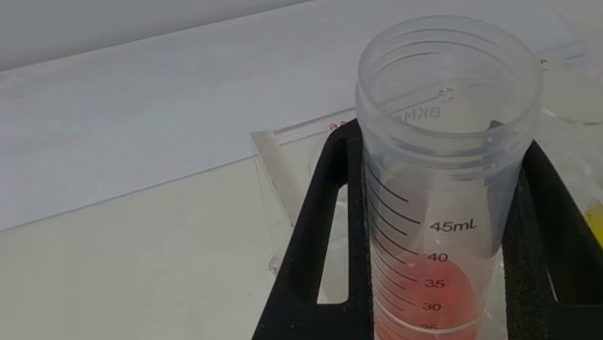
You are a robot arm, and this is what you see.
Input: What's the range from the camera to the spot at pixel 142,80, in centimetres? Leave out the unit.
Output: 29.2
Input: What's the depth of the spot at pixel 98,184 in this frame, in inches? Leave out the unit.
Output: 9.8
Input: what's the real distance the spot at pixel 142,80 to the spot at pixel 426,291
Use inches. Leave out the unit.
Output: 8.6
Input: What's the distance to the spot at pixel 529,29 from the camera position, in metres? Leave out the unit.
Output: 0.303
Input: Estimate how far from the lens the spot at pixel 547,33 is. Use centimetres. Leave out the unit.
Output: 30.1
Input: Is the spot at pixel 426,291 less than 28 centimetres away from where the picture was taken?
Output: Yes.
